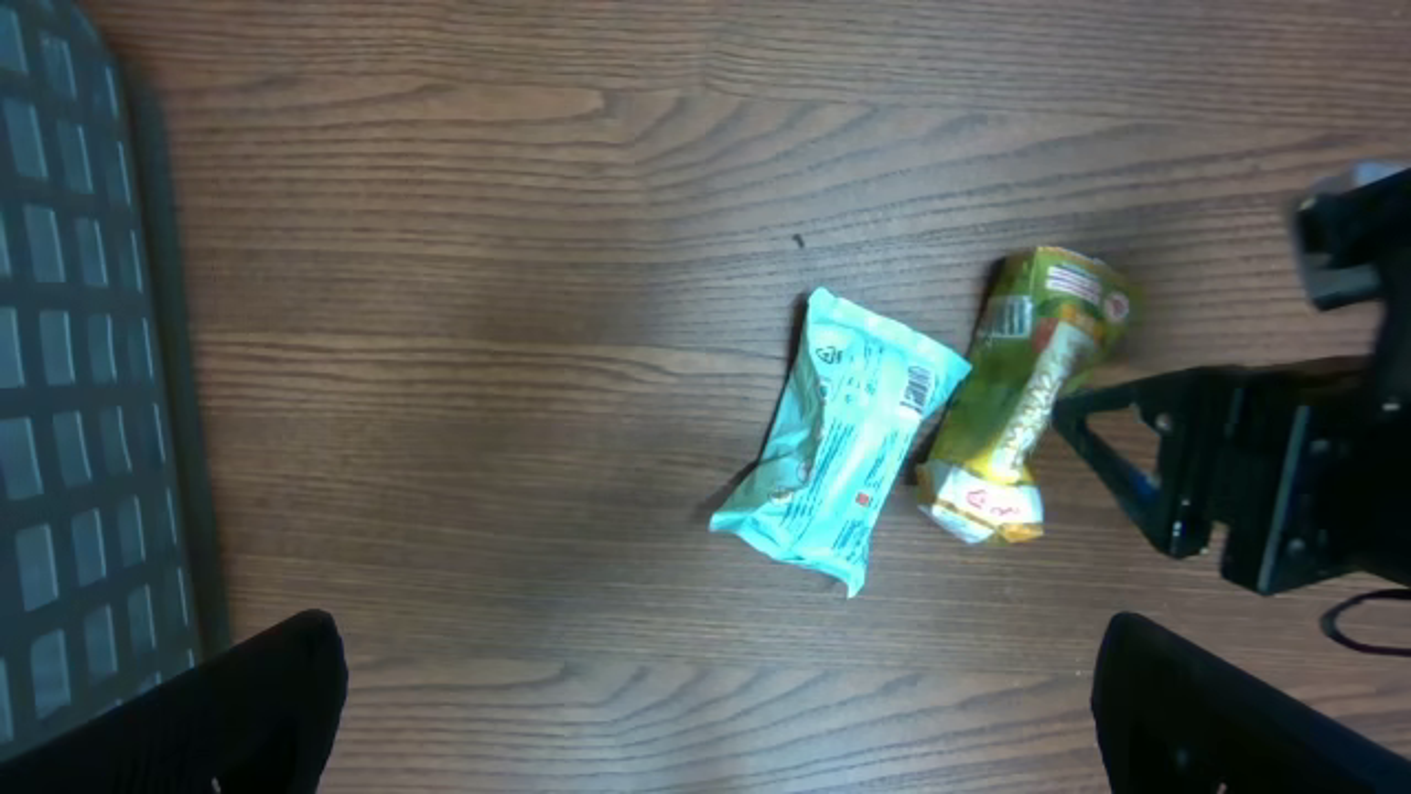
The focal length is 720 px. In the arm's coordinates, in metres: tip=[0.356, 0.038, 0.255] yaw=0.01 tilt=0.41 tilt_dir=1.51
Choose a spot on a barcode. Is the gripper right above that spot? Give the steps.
Barcode: pixel (918, 376)
Going straight down, the gripper lands at: (688, 440)
Gap right in the picture ≈ 0.105 m
Gap up in the picture ≈ 0.034 m
Picture right, in the arm's axes = (cos(yaw), sin(yaw)) = (cos(0.01), sin(0.01)) = (1.000, 0.010)
Picture up, in the arm's axes = (-sin(yaw), cos(yaw)) = (-0.010, 1.000)
Move = gap right * picture right + gap up * picture up = 0.105 * (1.000, 0.010) + 0.034 * (-0.010, 1.000) = (0.105, 0.035) m
New position = tip + move = (0.356, 0.038) + (0.105, 0.035) = (0.461, 0.073) m
Length of the move = sqrt(0.105^2 + 0.035^2) = 0.111 m
Lined up (within 0.02 m)? 0.111 >= 0.02, so no
